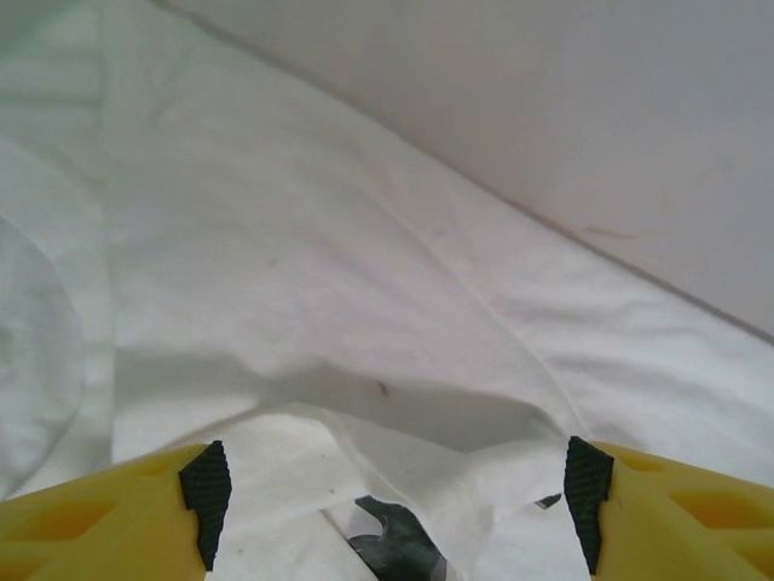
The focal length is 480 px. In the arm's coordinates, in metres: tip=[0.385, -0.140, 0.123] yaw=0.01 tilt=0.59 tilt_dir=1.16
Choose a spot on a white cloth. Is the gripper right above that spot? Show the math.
White cloth: pixel (336, 309)
Where the gripper would land: (331, 399)
Error right in the picture ≈ 0.002 m
Error up in the picture ≈ 0.035 m
Picture right, in the arm's axes = (cos(yaw), sin(yaw)) = (cos(0.01), sin(0.01)) = (1.000, 0.010)
Picture up, in the arm's axes = (-sin(yaw), cos(yaw)) = (-0.010, 1.000)
Move = error right × picture right + error up × picture up = 0.002 × (1.000, 0.010) + 0.035 × (-0.010, 1.000) = (0.002, 0.035) m
New position = tip + move = (0.385, -0.140) + (0.002, 0.035) = (0.387, -0.105) m
Distance to move = √(0.002² + 0.035²) = 0.035 m
Lined up (within 0.02 m)? 0.035 ≥ 0.02, so no
